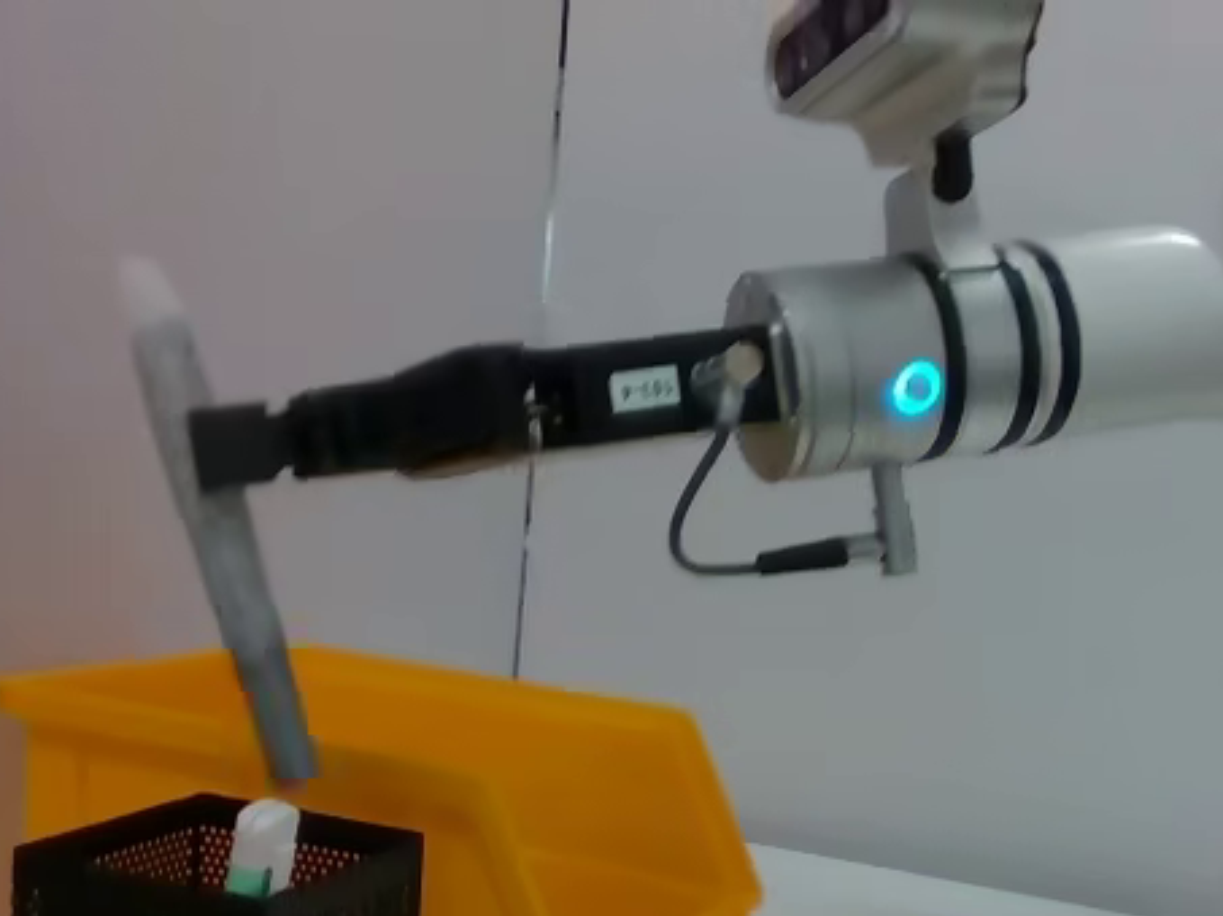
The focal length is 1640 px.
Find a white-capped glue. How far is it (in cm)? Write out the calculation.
Position in the image: (263, 852)
Edges: (256, 896), (269, 800)
Apparent span = √((269 - 256)² + (896 - 800)²) = 97 px
Physical span ≈ 2.2 cm
Depth = focal length × physical span / apparent span = 1640 × 2.2 / 97 = 37.2 cm
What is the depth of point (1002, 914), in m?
0.81
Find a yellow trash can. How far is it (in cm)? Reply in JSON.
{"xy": [592, 893], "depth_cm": 59.7}
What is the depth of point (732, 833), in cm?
58.8
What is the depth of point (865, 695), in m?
0.90
